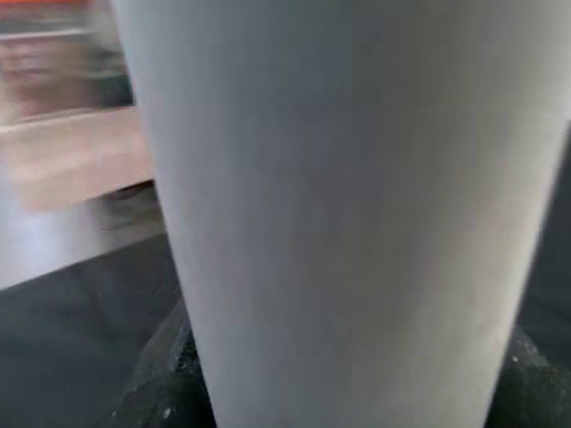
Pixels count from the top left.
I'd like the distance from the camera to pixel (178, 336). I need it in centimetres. roughly 6.8 centimeters
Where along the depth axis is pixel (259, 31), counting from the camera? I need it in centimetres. roughly 4.0 centimeters
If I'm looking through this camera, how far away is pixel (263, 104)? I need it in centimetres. roughly 4.3 centimeters
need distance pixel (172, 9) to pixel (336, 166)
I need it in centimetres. roughly 2.5 centimeters
